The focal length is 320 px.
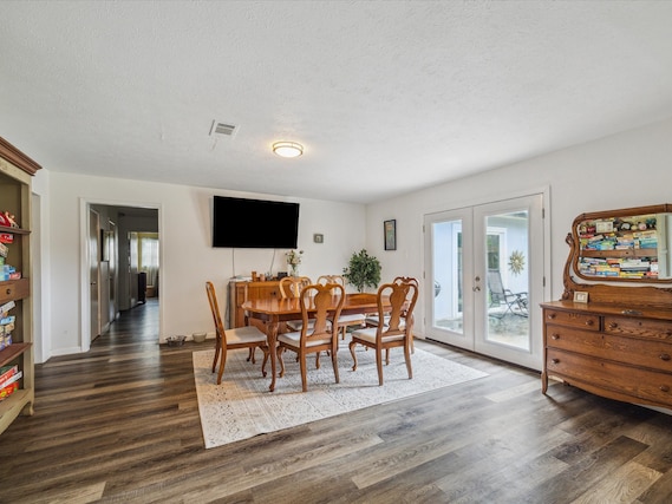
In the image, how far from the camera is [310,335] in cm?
309

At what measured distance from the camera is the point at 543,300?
134 inches

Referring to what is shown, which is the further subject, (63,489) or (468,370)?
(468,370)

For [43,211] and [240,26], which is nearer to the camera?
[240,26]

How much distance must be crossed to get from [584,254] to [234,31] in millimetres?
3375

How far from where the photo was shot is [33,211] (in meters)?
3.80

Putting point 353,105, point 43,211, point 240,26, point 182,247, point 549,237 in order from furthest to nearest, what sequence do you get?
1. point 182,247
2. point 43,211
3. point 549,237
4. point 353,105
5. point 240,26

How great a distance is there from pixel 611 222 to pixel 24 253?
4.92 metres

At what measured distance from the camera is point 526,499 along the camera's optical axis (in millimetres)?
1636

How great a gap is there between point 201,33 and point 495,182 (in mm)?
3467

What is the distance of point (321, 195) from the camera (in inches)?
219

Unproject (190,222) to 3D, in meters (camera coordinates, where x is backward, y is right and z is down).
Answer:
(-4.94, -2.20, -0.44)

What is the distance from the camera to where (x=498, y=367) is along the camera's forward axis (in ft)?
11.8

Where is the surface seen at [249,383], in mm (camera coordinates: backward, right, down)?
(-3185, -843, 1287)

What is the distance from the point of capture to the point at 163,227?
4765mm

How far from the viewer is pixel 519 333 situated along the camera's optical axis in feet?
12.1

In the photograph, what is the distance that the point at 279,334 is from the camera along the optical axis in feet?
11.0

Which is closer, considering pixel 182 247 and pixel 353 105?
pixel 353 105

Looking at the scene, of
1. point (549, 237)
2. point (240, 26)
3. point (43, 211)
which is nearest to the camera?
point (240, 26)

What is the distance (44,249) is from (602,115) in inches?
232

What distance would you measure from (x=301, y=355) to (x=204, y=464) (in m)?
1.22

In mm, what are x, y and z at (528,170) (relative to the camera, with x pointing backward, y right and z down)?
(-3539, 2124, -895)

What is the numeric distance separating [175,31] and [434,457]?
9.03ft
